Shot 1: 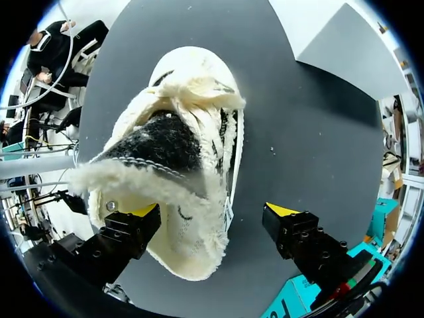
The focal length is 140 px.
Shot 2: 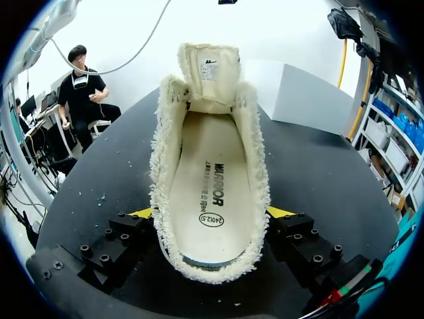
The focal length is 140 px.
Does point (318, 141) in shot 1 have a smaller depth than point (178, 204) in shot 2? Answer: No
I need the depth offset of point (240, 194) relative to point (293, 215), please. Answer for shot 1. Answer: Approx. 83 mm
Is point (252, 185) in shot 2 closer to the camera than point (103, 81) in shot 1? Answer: Yes
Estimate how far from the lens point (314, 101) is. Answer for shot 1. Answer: Approx. 147 mm
